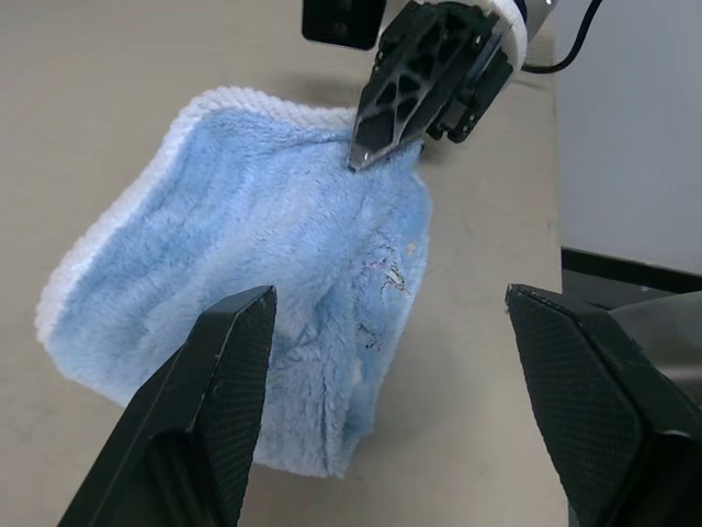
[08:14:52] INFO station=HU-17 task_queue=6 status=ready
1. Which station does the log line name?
HU-17
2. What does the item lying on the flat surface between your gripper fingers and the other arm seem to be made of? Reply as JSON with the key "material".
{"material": "soft, fluffy fabric"}
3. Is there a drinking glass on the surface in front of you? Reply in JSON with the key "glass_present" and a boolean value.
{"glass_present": false}
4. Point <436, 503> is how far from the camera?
5.6 inches
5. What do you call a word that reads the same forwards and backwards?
A word that reads the same in both directions is called a palindrome.
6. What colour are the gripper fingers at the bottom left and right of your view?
Black
